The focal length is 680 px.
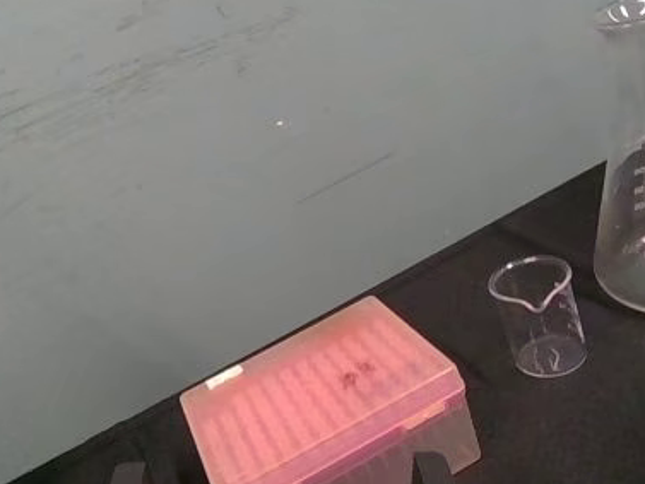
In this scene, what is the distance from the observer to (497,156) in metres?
0.774

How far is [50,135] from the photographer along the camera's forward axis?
0.574 meters

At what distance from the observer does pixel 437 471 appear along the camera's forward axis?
0.178 meters

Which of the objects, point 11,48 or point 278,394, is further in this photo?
point 11,48

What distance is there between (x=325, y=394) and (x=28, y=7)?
1.376ft

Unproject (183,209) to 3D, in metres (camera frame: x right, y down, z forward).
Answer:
(-0.134, -0.031, 0.646)

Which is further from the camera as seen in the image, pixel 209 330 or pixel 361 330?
pixel 209 330

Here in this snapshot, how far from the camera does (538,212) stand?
19.63 inches

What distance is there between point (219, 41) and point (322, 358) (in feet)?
1.211

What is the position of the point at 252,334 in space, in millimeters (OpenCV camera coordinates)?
(-75, 97, 717)

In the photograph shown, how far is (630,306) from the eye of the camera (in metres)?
0.371

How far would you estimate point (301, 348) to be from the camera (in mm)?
362

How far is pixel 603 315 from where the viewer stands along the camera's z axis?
0.376 metres

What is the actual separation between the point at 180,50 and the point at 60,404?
1.199 feet

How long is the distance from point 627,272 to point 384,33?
0.391 m

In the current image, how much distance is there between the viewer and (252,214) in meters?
0.676

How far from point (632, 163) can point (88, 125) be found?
437 mm

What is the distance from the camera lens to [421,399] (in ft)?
0.980

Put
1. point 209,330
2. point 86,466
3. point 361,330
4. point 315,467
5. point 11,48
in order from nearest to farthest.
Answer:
point 315,467, point 361,330, point 86,466, point 11,48, point 209,330

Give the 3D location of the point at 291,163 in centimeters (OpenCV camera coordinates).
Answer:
(-3.2, -7.9, 67.6)

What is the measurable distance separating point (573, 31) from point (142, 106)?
0.478m

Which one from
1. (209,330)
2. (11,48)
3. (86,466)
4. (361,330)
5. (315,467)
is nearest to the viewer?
(315,467)

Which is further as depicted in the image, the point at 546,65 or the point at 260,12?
the point at 546,65
